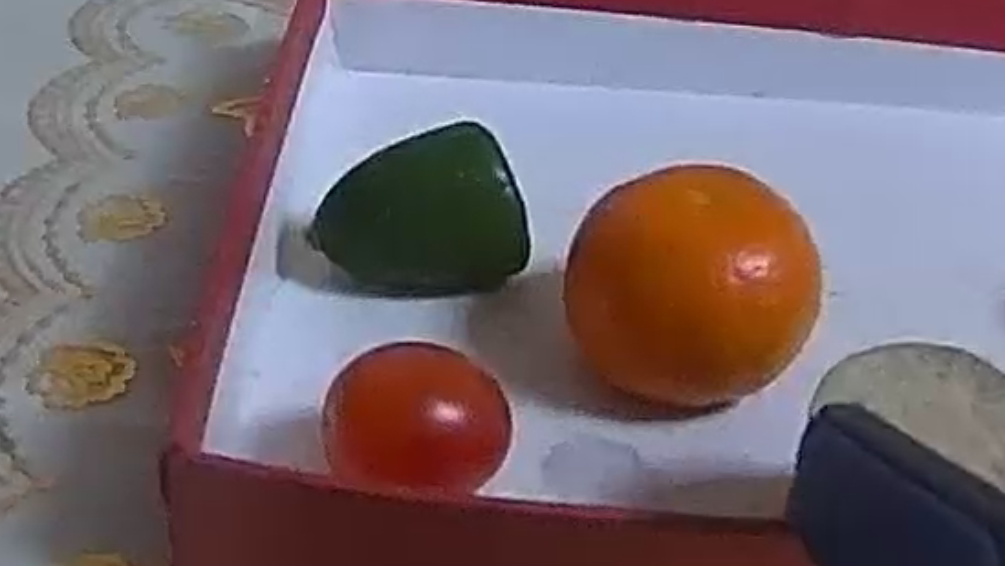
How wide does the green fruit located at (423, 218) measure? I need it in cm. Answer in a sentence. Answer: For the green fruit located at (423, 218), the width is 3.7 centimetres.
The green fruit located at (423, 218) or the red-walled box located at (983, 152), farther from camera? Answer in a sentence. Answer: Measured from the camera, the farther of the green fruit located at (423, 218) and the red-walled box located at (983, 152) is the red-walled box.
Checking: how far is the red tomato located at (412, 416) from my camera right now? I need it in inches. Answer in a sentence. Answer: The distance from the camera to the red tomato located at (412, 416) is 7.5 inches.
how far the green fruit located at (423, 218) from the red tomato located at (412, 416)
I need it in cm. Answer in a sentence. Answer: A straight line from the green fruit located at (423, 218) to the red tomato located at (412, 416) would be 5.9 centimetres long.
